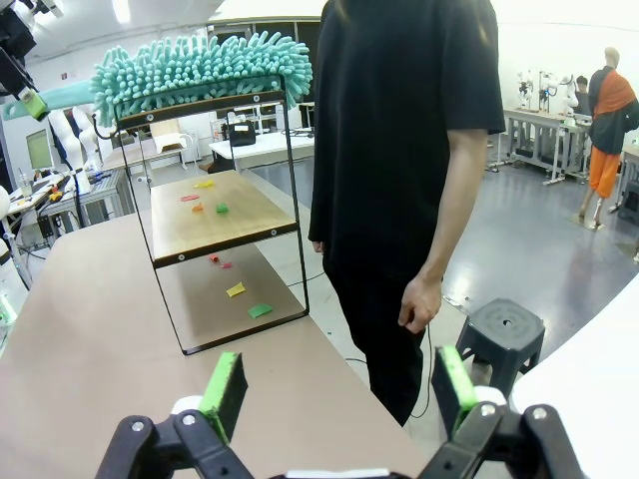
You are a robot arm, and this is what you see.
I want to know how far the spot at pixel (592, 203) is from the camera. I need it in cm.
Approximately 297.2 cm.

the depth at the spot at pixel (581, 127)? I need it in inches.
Approximately 116.0 in.

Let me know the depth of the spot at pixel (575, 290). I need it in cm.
Approximately 184.2 cm.

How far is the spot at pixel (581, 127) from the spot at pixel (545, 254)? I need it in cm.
Approximately 189.9 cm.

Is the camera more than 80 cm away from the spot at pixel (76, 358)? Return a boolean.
False

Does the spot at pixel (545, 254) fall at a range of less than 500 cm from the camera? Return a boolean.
True

